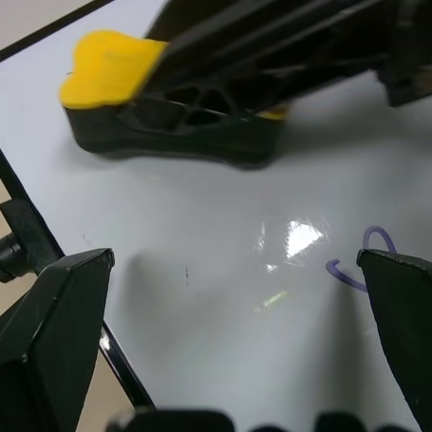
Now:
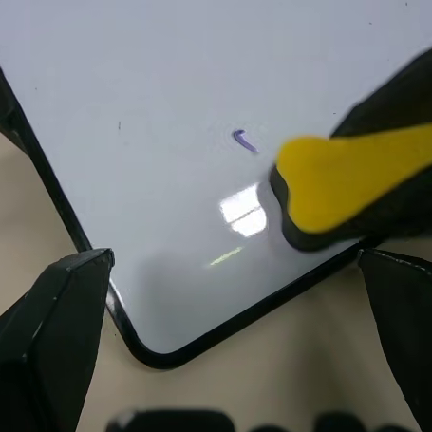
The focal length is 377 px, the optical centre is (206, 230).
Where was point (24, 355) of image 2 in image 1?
on the gripper
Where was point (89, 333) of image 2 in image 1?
on the gripper
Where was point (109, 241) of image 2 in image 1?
hidden
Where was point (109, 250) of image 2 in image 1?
on the gripper
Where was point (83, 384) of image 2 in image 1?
on the gripper
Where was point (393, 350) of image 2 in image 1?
on the gripper
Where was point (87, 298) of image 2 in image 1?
on the gripper
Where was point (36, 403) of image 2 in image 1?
on the gripper
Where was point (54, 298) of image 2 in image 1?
on the gripper
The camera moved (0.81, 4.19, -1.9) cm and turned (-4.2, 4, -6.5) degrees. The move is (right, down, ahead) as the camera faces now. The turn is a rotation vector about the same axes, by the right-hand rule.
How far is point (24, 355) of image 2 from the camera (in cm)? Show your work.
In image 1: it moves with the camera, so can't triangulate
Depth: about 5.9 cm
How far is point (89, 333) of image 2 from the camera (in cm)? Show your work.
In image 1: it moves with the camera, so can't triangulate
Depth: about 8.4 cm
